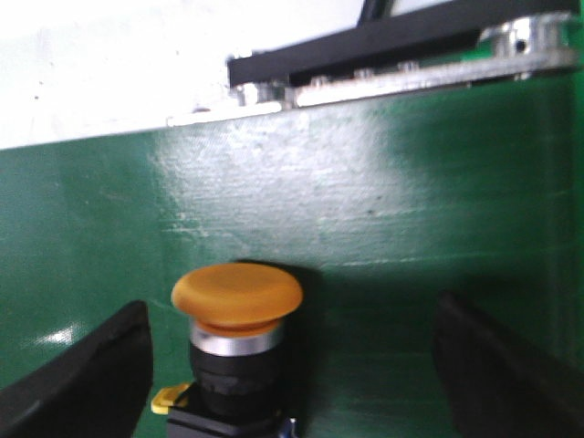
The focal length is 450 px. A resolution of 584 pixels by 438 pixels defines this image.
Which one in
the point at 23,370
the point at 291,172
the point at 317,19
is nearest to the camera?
the point at 291,172

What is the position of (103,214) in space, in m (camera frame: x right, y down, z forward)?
(-0.070, 0.002, 0.172)

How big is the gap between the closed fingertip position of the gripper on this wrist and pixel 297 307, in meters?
0.036

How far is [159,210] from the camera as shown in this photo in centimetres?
16.4

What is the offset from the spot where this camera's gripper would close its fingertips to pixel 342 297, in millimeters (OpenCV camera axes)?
(15, -3, 31)

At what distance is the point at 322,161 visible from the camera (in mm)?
145

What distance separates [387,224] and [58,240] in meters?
0.128

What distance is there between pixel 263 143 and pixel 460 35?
68 millimetres

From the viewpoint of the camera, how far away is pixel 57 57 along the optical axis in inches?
10.33

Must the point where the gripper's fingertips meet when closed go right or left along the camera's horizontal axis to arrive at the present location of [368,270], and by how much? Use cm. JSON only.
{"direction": "right", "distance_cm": 2.2}

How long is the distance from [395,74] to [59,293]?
15.2 cm

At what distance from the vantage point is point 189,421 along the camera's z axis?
0.134 meters

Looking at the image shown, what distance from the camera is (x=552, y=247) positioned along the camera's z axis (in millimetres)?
130

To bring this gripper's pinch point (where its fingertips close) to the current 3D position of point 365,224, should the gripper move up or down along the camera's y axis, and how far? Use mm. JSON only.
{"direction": "up", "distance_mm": 27}

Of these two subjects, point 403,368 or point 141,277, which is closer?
point 403,368

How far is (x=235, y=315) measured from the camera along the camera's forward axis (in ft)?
0.422

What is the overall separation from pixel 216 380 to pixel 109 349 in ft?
0.166

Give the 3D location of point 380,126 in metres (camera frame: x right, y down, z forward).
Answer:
(0.028, -0.025, 0.139)

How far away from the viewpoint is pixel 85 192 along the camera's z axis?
17.3 centimetres

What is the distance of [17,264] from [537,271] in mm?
191

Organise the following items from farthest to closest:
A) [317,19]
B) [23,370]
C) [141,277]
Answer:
[317,19] > [23,370] > [141,277]

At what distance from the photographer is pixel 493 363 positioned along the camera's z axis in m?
0.086

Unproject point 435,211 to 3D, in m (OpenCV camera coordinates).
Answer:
(0.044, 0.001, 0.137)

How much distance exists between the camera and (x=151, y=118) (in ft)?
0.809

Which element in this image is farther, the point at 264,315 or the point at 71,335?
the point at 71,335

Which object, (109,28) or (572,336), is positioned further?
(109,28)

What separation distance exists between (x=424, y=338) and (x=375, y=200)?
46 mm
